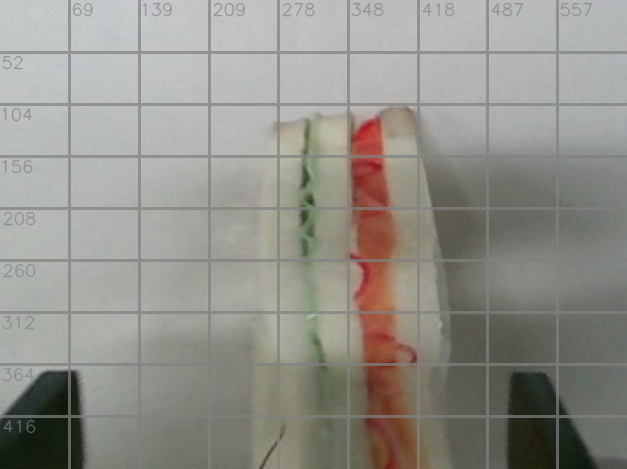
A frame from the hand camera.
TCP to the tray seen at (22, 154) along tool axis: 4 inches
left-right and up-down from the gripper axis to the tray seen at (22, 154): left 4 inches, up 1 inch
